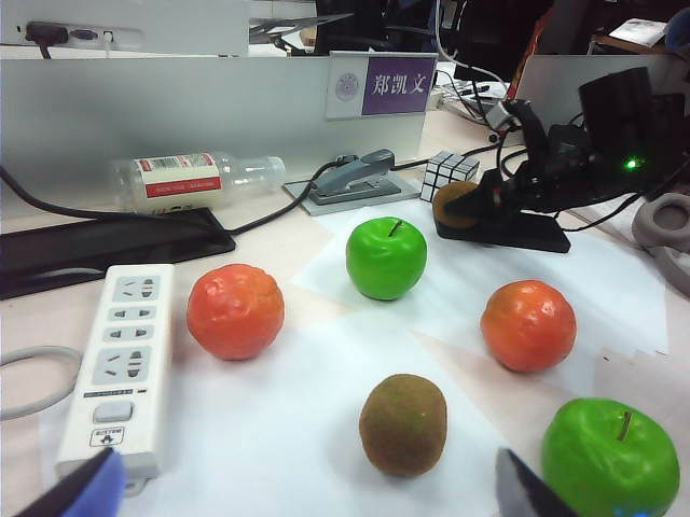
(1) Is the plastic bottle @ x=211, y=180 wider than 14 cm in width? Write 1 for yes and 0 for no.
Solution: 0
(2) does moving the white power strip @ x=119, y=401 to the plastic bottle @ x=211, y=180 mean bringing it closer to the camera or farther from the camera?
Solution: Farther.
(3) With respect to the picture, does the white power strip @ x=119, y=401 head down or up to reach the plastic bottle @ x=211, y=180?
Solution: Up.
